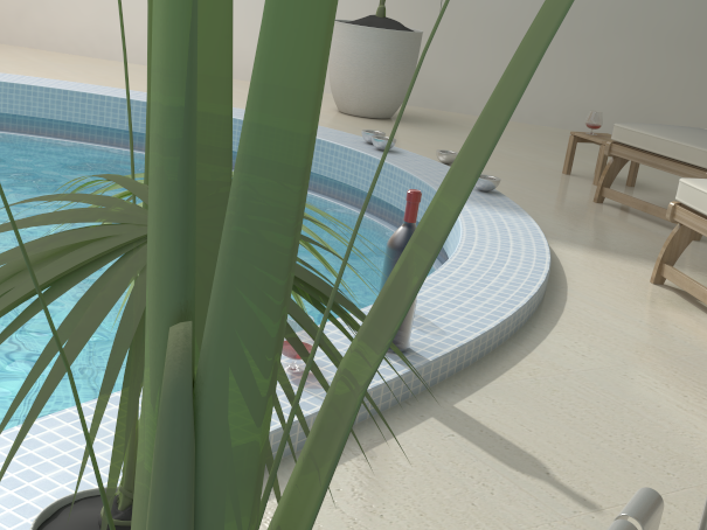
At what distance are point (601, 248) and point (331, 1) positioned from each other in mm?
4529

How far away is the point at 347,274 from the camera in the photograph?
460cm

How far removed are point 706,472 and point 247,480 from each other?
2.46m

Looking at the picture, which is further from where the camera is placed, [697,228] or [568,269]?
[568,269]

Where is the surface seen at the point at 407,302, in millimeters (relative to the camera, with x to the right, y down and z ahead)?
(17, 12, 324)

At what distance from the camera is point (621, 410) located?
9.33ft

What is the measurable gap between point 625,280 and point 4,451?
2819 mm

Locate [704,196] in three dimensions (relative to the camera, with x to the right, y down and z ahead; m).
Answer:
(1.27, -0.25, 3.87)

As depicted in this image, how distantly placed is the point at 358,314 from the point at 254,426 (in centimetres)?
67

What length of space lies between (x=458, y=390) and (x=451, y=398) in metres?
0.07

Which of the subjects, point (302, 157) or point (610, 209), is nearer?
point (302, 157)

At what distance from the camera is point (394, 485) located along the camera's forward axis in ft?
7.34

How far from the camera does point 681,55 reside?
26.6ft

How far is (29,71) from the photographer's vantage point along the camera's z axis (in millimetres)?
7568

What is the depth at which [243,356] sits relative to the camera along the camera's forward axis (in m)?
0.27

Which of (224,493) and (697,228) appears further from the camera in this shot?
(697,228)

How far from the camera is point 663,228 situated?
5.22m

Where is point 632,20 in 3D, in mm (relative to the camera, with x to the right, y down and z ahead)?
(2118, -1863, 8101)

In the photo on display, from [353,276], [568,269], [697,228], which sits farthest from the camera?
[353,276]

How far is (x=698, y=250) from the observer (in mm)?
4852

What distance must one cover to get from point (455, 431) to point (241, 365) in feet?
7.64

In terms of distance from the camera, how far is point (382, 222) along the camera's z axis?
5.60 meters

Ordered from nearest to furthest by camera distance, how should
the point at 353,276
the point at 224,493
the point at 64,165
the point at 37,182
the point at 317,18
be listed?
the point at 317,18, the point at 224,493, the point at 353,276, the point at 37,182, the point at 64,165
